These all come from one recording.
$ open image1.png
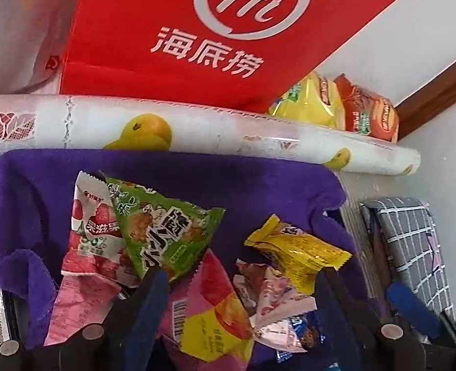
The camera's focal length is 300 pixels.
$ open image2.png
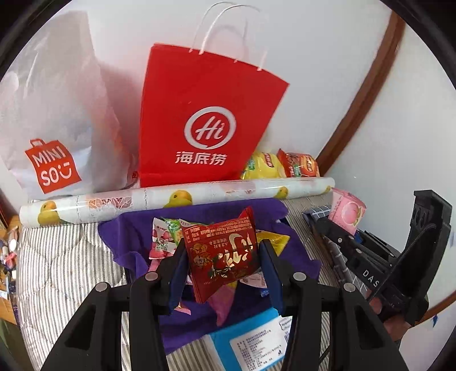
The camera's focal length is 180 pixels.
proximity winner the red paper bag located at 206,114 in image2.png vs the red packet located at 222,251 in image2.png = red packet
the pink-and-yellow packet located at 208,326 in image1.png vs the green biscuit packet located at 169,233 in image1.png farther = green biscuit packet
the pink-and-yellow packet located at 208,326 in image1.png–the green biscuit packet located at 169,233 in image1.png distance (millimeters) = 59
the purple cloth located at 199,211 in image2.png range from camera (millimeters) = 317
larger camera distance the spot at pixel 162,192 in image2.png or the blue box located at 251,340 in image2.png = spot at pixel 162,192 in image2.png
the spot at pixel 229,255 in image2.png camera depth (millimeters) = 103
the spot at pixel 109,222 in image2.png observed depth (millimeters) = 250
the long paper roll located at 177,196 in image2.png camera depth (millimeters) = 288
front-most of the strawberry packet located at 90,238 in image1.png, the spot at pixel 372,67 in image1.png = strawberry packet located at 90,238 in image1.png
